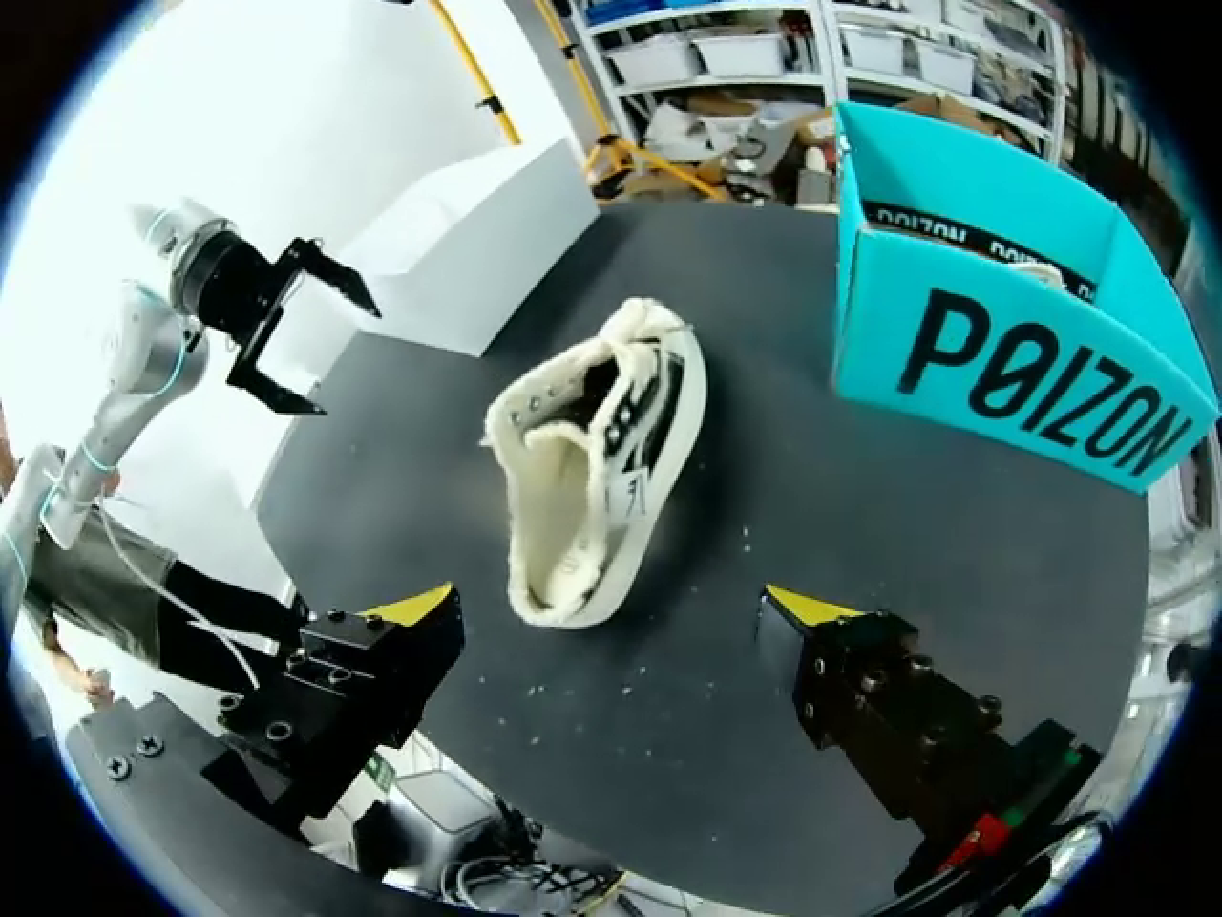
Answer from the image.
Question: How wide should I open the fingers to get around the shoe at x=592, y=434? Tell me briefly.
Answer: Best guess: 5.3 inches.

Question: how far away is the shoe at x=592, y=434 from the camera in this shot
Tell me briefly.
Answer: It's about 8.4 inches away.

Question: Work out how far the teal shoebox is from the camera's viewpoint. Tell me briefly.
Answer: Somewhere near 6.6 inches.

